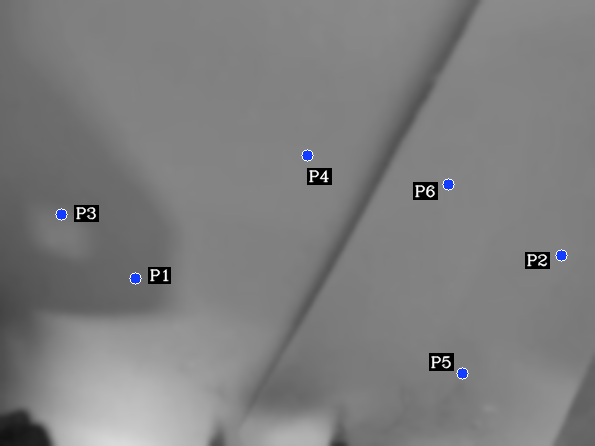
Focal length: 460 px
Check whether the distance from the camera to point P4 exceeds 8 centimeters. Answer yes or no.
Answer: No.
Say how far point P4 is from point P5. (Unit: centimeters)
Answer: 4.8
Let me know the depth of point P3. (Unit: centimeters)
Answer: 6.8
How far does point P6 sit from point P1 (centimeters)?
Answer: 5.1
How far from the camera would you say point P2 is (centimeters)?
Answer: 7.2
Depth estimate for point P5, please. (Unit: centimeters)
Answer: 8.3
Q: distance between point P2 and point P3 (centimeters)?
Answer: 7.7
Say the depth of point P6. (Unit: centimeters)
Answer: 6.6
